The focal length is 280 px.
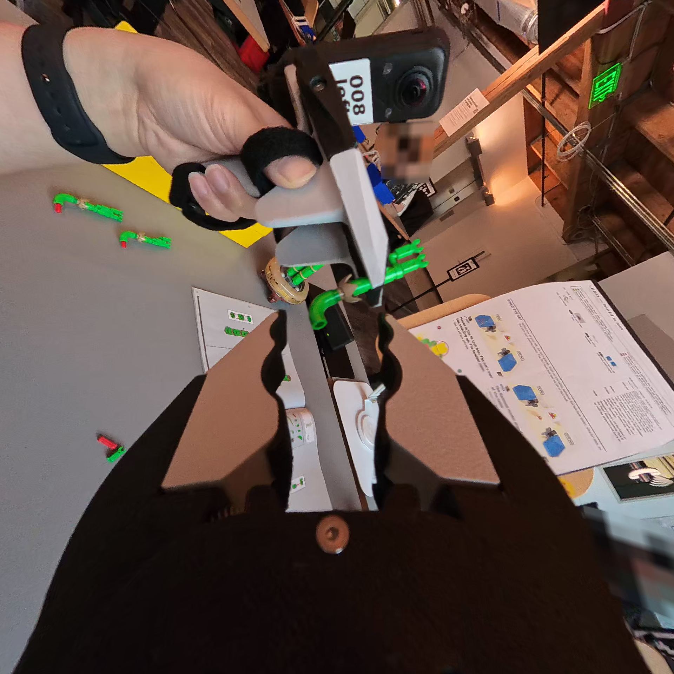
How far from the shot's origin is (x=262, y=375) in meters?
0.093

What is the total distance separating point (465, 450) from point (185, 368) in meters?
0.361

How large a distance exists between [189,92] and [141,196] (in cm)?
35.8

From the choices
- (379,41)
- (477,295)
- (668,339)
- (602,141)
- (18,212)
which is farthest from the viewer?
(602,141)

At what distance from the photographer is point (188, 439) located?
0.234ft

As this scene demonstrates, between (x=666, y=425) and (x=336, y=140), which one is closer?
(x=336, y=140)

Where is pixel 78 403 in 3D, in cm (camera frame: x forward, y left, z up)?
(25.9, 23.7, -6.1)

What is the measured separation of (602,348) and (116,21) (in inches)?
92.91

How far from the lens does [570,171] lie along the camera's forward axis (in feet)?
14.103

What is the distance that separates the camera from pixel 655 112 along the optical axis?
10.122ft

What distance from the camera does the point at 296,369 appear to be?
523mm

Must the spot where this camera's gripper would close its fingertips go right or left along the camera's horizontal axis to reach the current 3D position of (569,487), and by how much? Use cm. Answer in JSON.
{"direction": "right", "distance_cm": 32.6}

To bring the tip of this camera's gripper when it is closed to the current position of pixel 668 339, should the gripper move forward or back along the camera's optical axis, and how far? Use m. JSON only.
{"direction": "forward", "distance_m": 2.960}

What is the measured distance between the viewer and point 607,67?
284.4 cm

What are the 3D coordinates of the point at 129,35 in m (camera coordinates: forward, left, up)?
(0.150, 0.111, 0.160)

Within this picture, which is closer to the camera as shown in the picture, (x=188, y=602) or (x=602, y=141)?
(x=188, y=602)

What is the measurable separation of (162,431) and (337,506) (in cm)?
45.1

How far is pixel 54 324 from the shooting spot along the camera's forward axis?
0.271m

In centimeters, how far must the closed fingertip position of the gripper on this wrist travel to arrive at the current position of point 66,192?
40.2

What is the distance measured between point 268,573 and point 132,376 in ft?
1.089

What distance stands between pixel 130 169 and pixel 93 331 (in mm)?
258

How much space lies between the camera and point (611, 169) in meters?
4.187

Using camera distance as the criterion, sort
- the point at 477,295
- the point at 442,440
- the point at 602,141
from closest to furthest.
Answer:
the point at 442,440 < the point at 477,295 < the point at 602,141

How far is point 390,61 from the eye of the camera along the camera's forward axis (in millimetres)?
177

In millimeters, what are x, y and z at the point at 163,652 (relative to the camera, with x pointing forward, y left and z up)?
(38, 24, -43)

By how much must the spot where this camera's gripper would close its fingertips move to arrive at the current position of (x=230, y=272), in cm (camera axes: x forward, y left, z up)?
(34.8, 18.8, 10.1)

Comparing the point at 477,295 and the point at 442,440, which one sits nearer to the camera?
the point at 442,440
